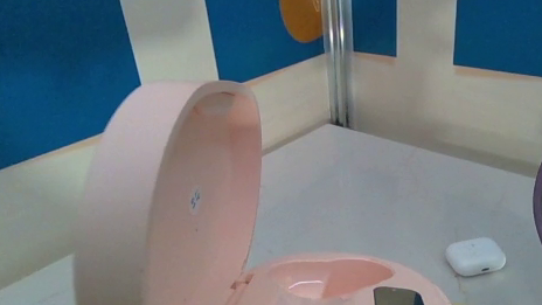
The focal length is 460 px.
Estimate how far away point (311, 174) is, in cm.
72.6
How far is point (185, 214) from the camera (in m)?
0.074
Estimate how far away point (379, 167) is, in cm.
73.2
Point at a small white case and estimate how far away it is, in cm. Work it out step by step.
Pixel: (477, 256)
Edge pixels: (447, 262), (503, 251)
Span in the image = √((503 − 447)² + (262 − 251)²) = 57 px
Actual span ≈ 6.2 cm
Depth = focal length × actual span / span in the image = 460 × 6.2 / 57 = 50.0 cm
